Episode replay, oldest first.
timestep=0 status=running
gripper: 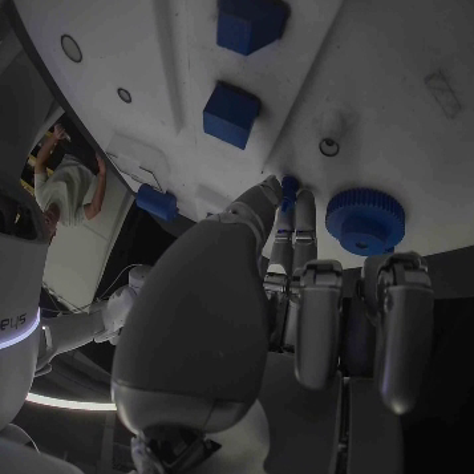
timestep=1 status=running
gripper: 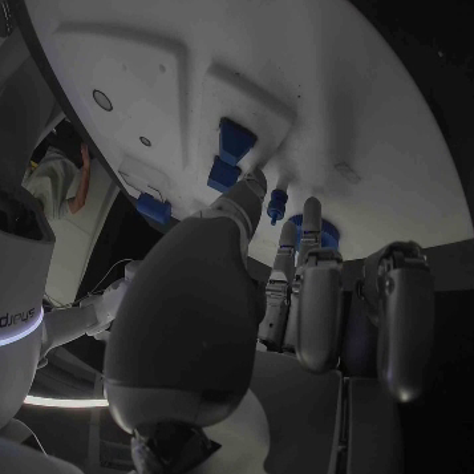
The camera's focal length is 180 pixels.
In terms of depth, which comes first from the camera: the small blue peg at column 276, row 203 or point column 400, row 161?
point column 400, row 161

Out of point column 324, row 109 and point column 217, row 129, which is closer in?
point column 324, row 109

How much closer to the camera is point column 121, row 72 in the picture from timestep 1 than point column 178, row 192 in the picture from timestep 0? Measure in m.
0.150 m

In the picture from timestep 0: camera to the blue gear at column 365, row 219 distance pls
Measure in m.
around 0.100 m

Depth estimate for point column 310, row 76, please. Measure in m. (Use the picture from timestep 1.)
around 0.067 m

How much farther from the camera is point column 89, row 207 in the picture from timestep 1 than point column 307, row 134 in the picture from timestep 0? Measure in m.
1.106 m

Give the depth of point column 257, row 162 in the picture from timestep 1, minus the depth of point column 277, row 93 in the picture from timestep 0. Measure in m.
0.056 m

